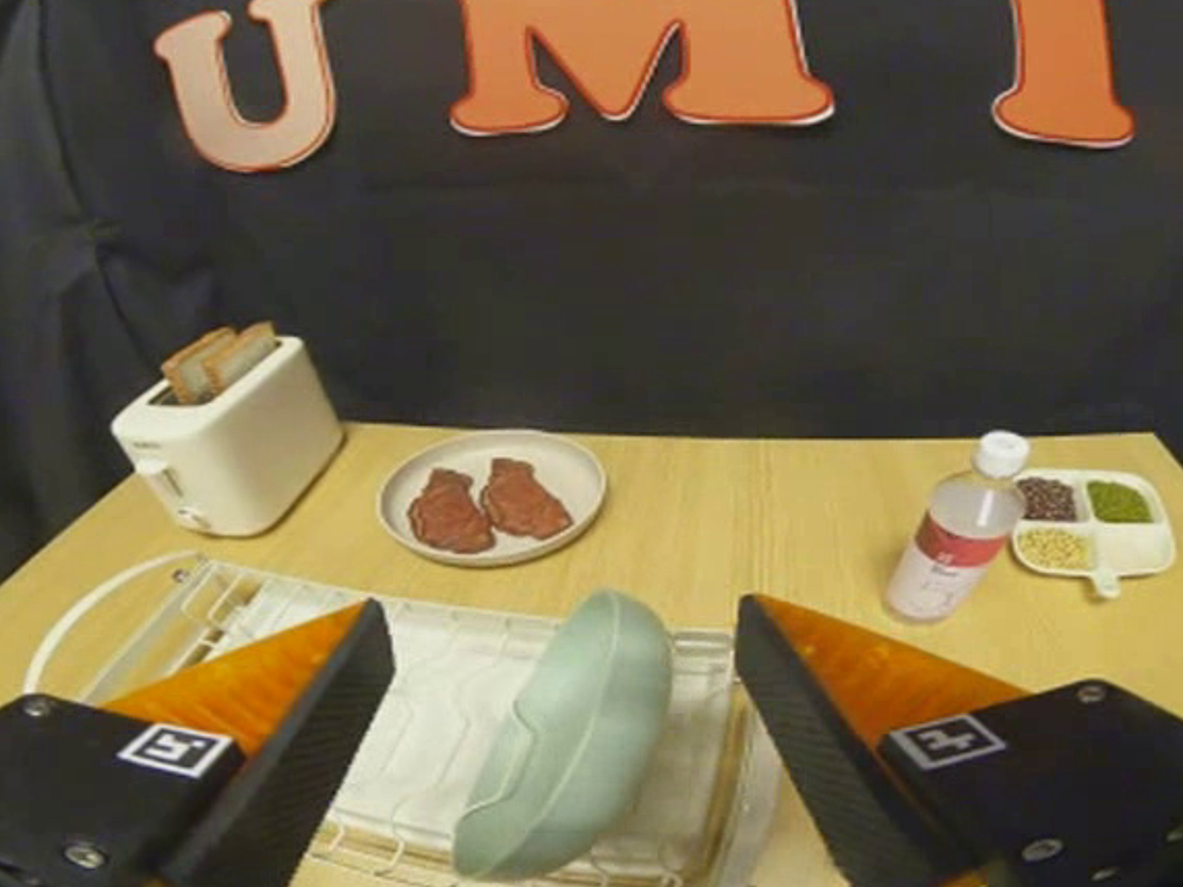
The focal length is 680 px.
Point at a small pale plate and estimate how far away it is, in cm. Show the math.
Pixel: (567, 470)
Endpoints: (377, 508), (604, 489)
Span in pixels = sqrt((604 - 377)^2 + (508 - 489)^2) = 228 px
True span: about 19.5 cm
Distance = focal length * true span / span in pixels = 680 * 19.5 / 228 = 58.2 cm
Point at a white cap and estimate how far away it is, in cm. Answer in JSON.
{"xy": [997, 449], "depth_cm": 29.6}
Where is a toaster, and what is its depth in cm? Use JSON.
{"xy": [226, 453], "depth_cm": 50.1}
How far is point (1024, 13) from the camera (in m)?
0.370
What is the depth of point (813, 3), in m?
0.436
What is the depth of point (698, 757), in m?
0.313
